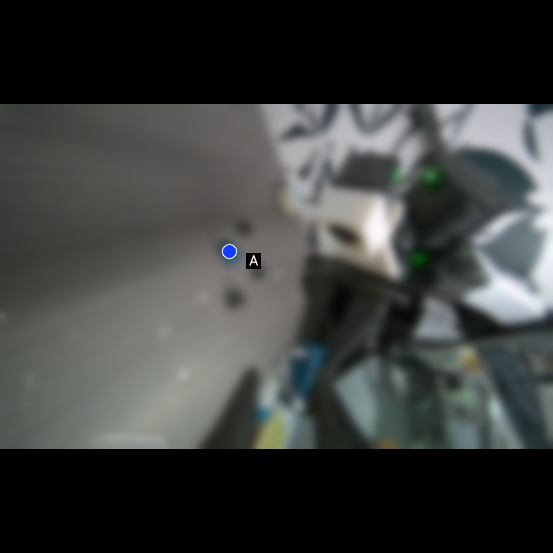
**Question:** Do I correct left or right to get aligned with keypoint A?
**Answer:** left

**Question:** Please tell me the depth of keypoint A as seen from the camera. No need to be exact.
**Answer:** roughly 384 mm

